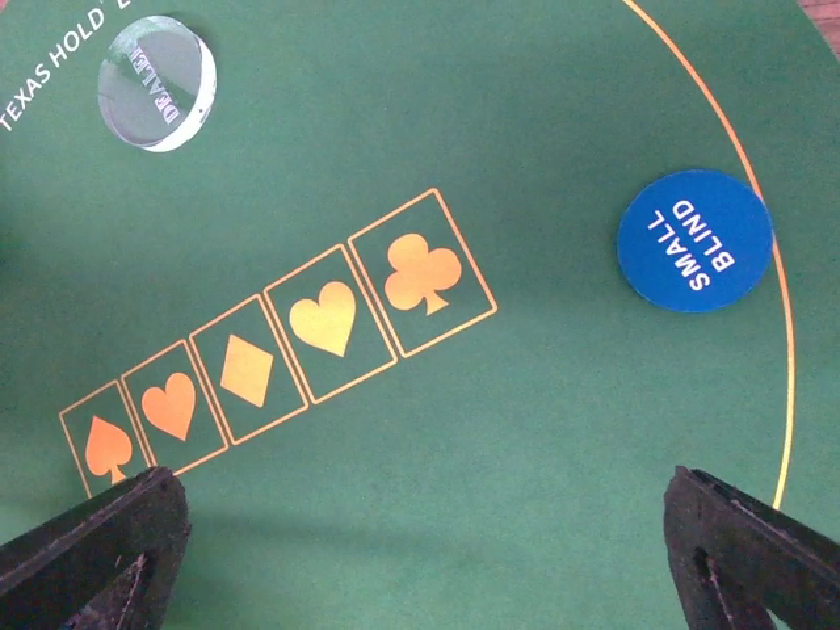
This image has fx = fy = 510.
Check whether the blue small-blind token lies right of the TCP. Reply YES or NO.
Answer:
YES
